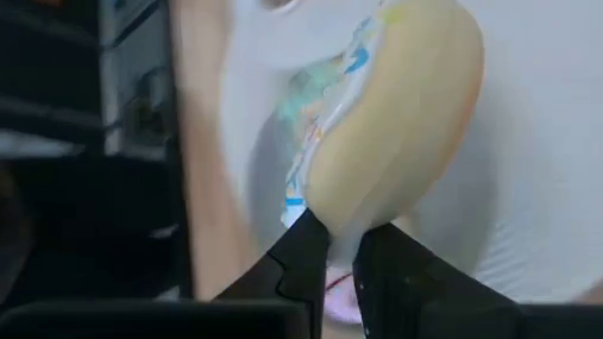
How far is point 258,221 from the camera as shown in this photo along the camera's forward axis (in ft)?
1.064

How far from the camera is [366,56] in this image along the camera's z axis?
0.082 metres

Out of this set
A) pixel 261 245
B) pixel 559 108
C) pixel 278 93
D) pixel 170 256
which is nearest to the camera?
pixel 559 108

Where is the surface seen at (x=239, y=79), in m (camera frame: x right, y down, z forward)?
(-0.062, -0.090, 0.384)

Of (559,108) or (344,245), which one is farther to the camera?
(559,108)

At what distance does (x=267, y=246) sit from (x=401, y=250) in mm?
250

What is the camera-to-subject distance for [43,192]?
2.025ft

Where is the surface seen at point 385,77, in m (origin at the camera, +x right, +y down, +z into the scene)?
(0.017, -0.019, 0.079)

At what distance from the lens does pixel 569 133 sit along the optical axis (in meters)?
0.211

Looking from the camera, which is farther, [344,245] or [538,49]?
[538,49]

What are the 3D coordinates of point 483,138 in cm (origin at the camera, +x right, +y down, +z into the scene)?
(11.3, -1.9, 23.8)

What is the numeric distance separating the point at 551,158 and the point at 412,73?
0.181 meters

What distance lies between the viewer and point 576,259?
8.04 inches

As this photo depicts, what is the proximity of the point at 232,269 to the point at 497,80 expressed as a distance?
0.273 metres

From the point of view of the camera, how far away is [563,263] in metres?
0.208

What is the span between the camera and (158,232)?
1.469 feet

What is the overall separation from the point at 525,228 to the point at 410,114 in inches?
7.19

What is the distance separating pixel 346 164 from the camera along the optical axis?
3.26 inches

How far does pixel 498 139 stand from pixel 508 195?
1.34 inches

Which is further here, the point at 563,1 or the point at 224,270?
the point at 224,270

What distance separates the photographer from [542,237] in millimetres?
214

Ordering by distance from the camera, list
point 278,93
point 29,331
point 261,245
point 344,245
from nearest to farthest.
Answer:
point 29,331 < point 344,245 < point 261,245 < point 278,93

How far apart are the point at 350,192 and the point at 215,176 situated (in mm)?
326
